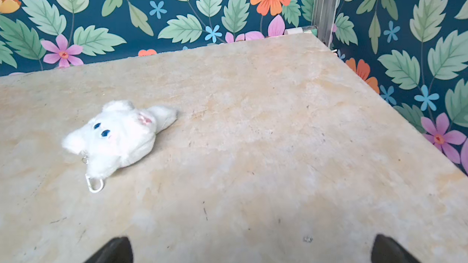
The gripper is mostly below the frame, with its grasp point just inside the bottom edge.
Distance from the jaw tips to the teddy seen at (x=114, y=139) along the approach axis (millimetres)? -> 136 mm
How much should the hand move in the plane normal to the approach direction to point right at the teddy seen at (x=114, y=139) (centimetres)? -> 12.4 cm to the left; 4.0 cm down
